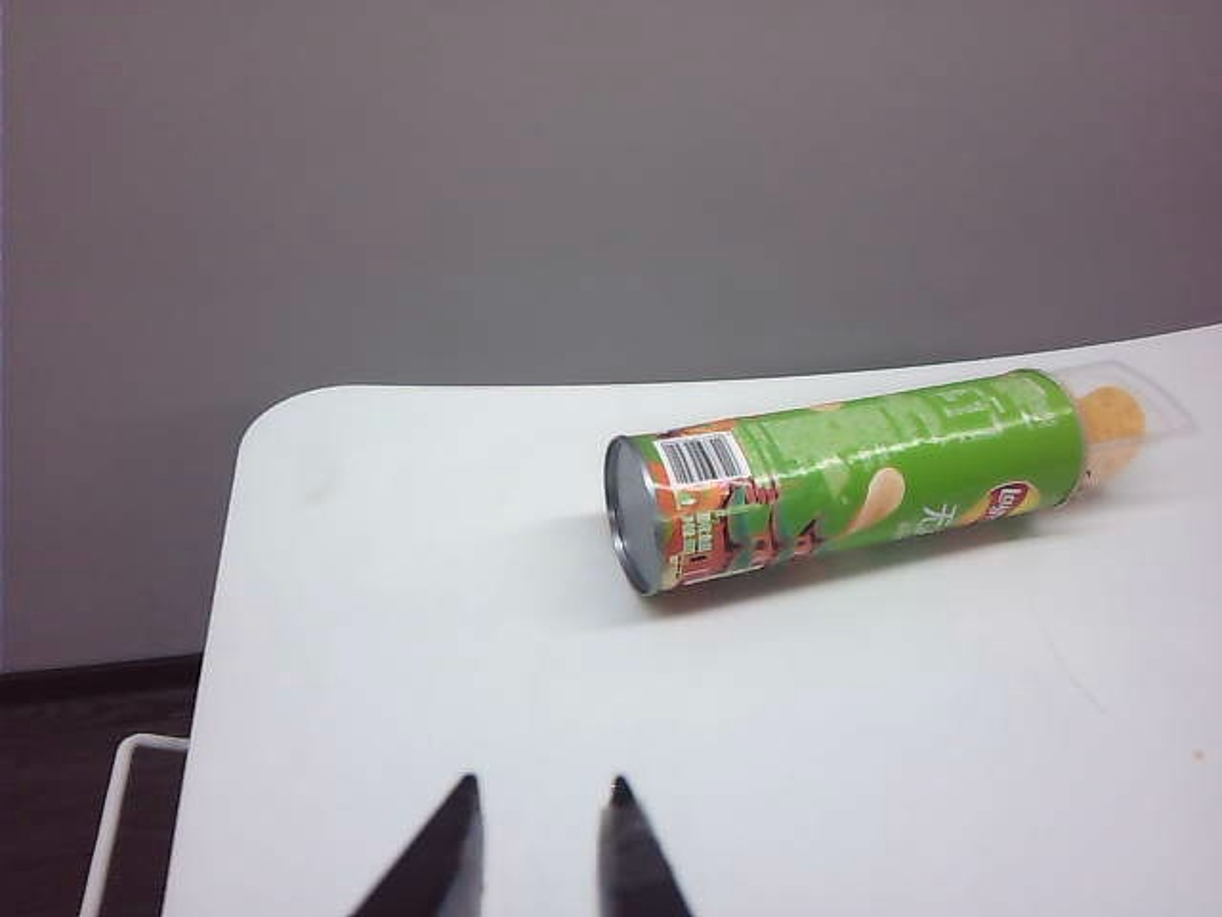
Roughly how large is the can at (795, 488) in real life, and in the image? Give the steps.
True span ≈ 20.9 cm
Edge pixels: (610, 519), (1087, 440)
Span in pixels = √((1087 − 610)² + (519 − 440)²) = 483 px
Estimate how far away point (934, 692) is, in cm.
34.0
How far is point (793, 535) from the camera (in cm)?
34.6
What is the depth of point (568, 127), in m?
0.697
